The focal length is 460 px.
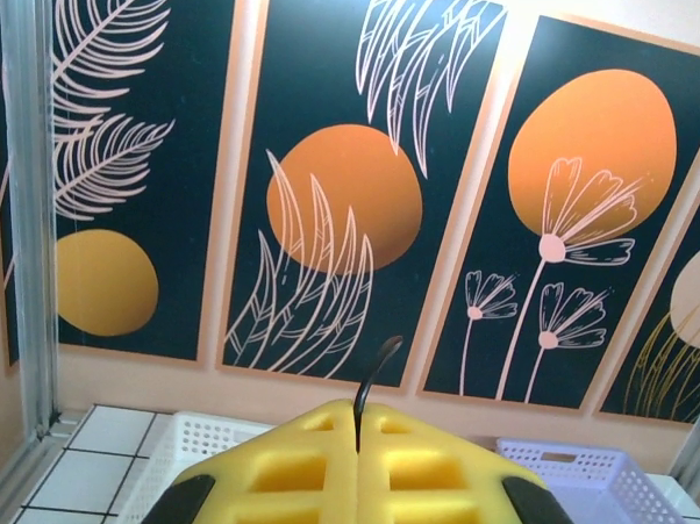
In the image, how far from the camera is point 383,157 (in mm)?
657

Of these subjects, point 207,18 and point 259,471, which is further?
point 207,18

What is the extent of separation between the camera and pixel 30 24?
0.542 meters

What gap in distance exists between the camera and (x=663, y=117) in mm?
664

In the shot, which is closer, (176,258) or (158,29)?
(158,29)

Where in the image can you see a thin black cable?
(361,396)

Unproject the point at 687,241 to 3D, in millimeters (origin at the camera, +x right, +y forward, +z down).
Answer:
(551, 744, -34)

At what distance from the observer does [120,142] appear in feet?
2.043

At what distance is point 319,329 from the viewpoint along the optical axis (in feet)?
2.470

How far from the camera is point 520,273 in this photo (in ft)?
2.438

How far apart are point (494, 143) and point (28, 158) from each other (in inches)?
24.97

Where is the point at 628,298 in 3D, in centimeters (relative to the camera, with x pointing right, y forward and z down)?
(47.2, 77.5, 6.1)

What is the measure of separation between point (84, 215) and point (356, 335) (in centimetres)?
44.9

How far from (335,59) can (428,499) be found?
622 mm

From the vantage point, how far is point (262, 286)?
717mm

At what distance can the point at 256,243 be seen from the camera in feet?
2.268

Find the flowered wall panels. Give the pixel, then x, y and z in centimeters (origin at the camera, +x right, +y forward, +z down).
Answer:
(329, 210), at (-3.0, 68.1, -7.6)

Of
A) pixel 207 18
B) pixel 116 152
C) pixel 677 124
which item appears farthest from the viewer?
pixel 677 124

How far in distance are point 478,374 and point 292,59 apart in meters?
0.592
